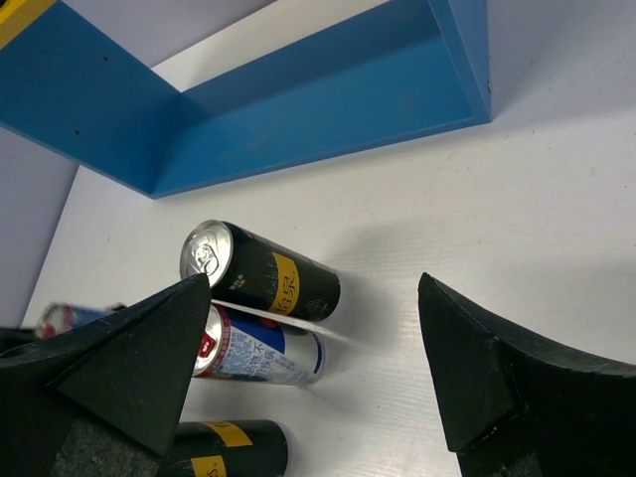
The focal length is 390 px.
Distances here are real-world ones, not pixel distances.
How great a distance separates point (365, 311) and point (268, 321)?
0.302 ft

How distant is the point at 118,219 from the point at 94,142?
0.537 ft

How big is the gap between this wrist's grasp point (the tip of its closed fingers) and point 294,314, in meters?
0.193

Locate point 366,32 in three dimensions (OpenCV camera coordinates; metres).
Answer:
(0.049, -0.247, 0.471)

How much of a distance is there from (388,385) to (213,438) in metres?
0.142

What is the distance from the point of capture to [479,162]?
346mm

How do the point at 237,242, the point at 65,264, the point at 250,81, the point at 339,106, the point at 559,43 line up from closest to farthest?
the point at 237,242 → the point at 559,43 → the point at 339,106 → the point at 250,81 → the point at 65,264

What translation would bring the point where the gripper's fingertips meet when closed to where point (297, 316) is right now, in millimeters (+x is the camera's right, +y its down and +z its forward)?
(-19, 51, 190)

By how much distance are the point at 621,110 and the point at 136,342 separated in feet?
1.190

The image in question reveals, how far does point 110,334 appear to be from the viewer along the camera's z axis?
88 mm

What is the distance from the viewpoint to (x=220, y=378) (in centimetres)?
27.8

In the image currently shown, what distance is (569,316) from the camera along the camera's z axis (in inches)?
10.65

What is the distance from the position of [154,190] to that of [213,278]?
40.6 cm

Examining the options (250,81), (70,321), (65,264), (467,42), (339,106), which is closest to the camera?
(467,42)

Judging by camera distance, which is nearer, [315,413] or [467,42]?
[467,42]

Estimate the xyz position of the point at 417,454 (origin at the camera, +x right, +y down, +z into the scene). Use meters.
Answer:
(0.069, 0.164, 0.291)

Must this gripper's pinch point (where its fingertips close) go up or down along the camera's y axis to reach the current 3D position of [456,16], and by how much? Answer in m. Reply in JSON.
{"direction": "up", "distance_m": 0.168}

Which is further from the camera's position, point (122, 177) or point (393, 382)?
point (122, 177)

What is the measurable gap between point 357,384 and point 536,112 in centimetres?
28.0

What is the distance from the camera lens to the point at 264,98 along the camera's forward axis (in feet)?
1.761

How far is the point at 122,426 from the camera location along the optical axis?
8.8 centimetres

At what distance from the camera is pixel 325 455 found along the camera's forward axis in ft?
1.079

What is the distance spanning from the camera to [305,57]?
0.519 metres

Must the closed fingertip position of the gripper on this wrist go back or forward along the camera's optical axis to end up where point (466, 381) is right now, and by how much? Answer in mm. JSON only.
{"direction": "back", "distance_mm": 54}

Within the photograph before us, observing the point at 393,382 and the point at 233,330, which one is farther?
the point at 393,382

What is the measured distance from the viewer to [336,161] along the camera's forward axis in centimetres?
43.8

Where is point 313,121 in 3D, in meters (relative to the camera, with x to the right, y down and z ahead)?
(-0.015, -0.137, 0.467)
